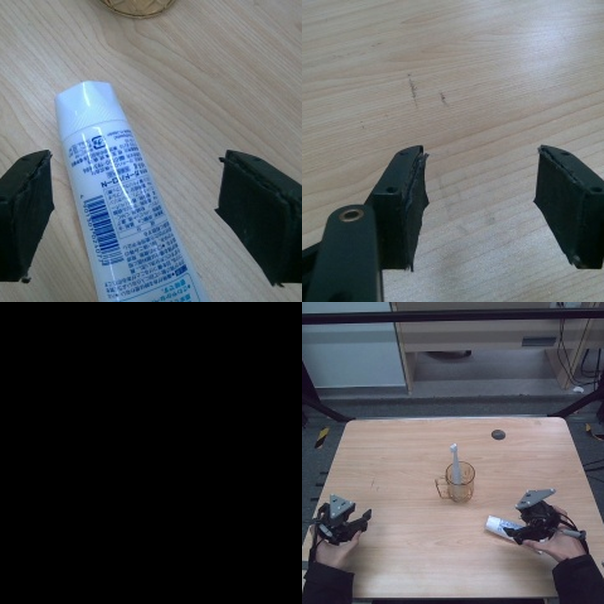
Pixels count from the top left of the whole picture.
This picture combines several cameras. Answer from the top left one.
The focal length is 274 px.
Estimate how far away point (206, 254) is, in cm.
15.2
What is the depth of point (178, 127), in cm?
17.8
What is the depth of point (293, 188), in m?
0.073
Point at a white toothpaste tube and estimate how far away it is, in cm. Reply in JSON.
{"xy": [120, 195], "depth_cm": 12.8}
